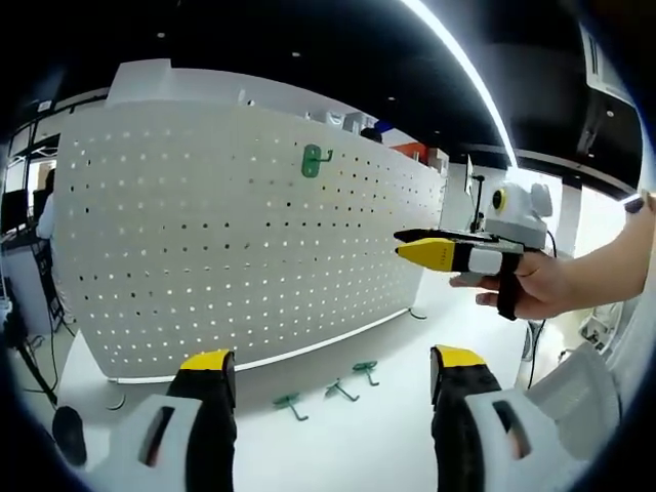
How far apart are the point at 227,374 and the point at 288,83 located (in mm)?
3300

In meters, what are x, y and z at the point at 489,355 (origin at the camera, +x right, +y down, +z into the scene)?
(0.364, 0.240, 0.356)

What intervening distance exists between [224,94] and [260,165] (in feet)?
8.98

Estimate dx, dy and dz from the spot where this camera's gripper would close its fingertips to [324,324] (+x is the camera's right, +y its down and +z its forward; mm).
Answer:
(-9, 81, 249)

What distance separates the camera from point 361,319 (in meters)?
0.44

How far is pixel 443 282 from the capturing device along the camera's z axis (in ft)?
2.61

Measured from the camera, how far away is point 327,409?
24.6cm

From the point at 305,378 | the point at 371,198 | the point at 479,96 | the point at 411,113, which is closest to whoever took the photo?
the point at 305,378

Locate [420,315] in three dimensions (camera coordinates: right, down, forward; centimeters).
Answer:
(24.4, 17.5, 53.6)

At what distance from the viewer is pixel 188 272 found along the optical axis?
21.3 cm

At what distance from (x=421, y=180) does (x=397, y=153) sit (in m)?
0.11

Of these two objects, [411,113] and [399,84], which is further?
[411,113]

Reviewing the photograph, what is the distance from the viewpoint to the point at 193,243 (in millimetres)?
208

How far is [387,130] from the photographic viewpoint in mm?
3392

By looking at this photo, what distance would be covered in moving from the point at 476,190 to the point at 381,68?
335.6 cm

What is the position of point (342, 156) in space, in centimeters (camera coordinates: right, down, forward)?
(1.7, -13.7, 29.6)

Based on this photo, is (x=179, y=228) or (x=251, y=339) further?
(x=251, y=339)

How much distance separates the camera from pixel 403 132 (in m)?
3.74

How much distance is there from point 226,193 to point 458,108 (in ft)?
12.96

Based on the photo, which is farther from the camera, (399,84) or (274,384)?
(399,84)

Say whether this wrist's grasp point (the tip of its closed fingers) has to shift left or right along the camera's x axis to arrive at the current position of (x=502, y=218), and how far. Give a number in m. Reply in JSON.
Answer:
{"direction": "right", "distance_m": 0.188}

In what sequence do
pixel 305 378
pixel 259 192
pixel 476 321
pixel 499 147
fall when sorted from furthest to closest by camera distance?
pixel 499 147, pixel 476 321, pixel 305 378, pixel 259 192

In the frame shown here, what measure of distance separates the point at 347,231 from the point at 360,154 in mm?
123

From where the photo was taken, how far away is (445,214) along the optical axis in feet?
15.38

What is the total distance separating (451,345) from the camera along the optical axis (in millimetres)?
403

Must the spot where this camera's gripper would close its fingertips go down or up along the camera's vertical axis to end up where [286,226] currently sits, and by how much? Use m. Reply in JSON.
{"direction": "up", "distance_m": 0.082}

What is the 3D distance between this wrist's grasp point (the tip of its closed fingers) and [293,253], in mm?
182
